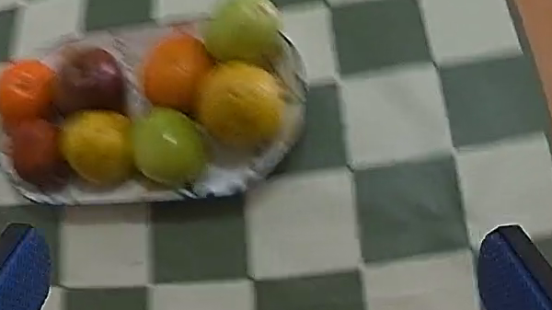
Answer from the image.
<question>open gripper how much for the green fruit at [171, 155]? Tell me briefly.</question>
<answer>About 2 inches, judging by the image.</answer>
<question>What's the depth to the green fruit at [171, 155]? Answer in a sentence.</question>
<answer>I'd say 16 inches.</answer>
